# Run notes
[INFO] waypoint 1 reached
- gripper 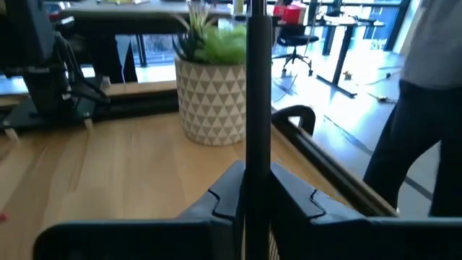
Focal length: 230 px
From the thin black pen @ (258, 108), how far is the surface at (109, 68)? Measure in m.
roughly 0.72 m
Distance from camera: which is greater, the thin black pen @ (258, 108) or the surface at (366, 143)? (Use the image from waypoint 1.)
The surface at (366, 143) is further.
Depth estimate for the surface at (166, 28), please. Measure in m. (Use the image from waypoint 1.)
The camera is 0.66 m from the surface at (166, 28).
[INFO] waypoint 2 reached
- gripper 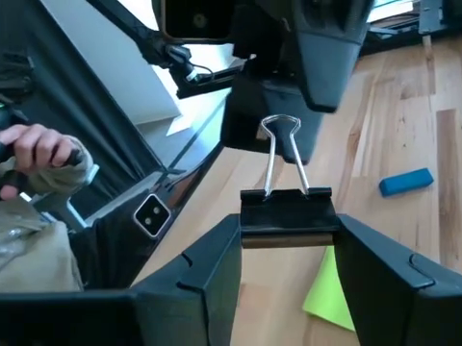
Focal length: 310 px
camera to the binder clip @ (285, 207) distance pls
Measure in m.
0.11 m, roughly.
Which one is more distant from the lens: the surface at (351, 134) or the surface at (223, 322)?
Probably the surface at (351, 134).
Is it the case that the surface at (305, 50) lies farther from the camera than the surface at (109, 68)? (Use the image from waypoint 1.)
Yes
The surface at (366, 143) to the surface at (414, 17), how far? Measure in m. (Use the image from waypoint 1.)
Approximately 3.42 m.
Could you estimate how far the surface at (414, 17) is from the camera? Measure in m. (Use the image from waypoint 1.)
About 3.92 m.
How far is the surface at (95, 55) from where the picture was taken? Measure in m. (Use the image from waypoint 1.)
It's roughly 0.65 m from the lens.
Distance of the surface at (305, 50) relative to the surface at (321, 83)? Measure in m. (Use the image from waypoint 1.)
I'd say 0.67 m.
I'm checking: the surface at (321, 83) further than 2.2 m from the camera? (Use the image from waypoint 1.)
Yes
